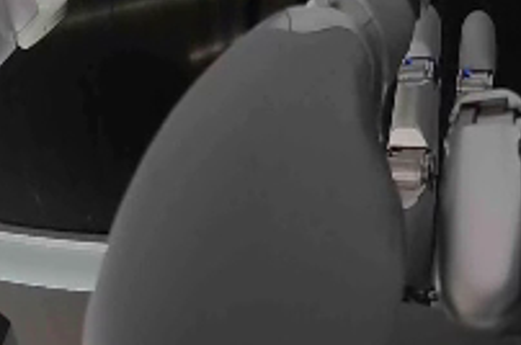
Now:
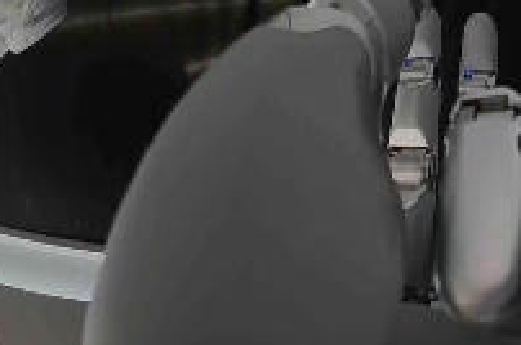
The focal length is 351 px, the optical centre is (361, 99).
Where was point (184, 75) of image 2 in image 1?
[189, 64]
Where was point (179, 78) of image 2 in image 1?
[184, 66]
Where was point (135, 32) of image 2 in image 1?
[138, 21]
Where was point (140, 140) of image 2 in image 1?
[148, 129]
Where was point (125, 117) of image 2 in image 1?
[132, 107]
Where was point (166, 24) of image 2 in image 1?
[169, 11]
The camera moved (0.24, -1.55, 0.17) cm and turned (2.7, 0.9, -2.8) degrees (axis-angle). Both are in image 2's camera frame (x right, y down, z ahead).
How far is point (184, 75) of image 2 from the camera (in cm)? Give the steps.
Match in image 1: (189, 64)
Lens distortion: too large to triangulate
Depth ~ 108.9 cm
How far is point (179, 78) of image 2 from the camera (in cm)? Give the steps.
Match in image 1: (184, 66)
Lens distortion: too large to triangulate
Depth ~ 108.5 cm
